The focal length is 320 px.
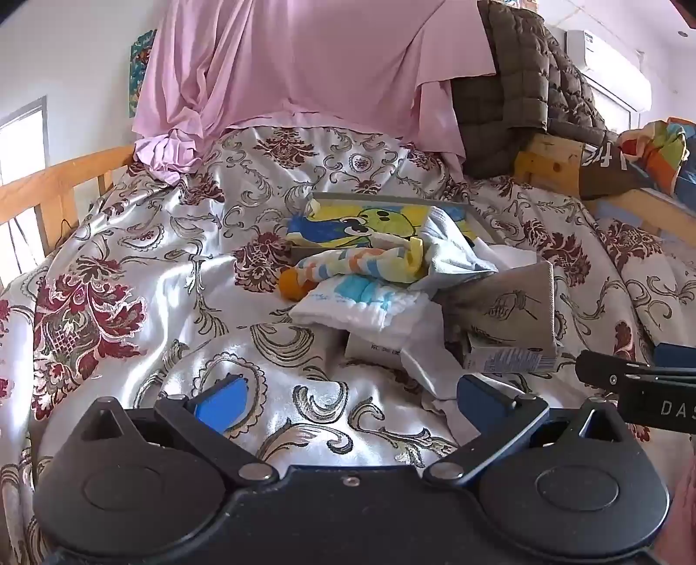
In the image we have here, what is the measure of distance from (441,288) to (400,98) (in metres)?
0.97

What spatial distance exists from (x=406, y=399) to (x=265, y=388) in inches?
4.33

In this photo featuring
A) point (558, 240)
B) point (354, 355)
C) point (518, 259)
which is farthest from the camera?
point (558, 240)

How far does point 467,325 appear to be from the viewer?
30.0cm

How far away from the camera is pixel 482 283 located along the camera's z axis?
0.28 meters

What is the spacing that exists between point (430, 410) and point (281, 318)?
0.18 m

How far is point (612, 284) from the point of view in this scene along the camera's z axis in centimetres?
33.3

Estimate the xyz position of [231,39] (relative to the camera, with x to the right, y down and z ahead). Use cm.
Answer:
(-40.9, -88.4, 78.3)

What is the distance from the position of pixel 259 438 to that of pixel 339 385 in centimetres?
7.8

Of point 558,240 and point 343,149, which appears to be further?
point 343,149

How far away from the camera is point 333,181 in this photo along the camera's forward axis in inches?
27.01

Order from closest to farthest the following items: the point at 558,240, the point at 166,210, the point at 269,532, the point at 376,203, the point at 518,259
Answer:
1. the point at 269,532
2. the point at 518,259
3. the point at 166,210
4. the point at 558,240
5. the point at 376,203

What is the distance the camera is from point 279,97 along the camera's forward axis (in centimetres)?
89.9

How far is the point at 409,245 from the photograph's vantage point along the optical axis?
28.7 centimetres

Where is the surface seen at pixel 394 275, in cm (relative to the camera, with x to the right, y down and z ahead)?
(3.7, -2.1, 28.2)

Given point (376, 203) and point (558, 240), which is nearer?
point (558, 240)

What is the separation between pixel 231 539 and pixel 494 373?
313 millimetres

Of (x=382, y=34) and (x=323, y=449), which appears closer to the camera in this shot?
(x=323, y=449)

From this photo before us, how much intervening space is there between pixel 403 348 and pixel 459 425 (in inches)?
3.03

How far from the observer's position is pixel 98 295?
22.5 centimetres

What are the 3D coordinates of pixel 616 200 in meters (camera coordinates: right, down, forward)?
(0.551, -0.208, 0.486)

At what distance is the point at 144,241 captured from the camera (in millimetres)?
335

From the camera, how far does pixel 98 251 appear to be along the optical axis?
0.28 metres
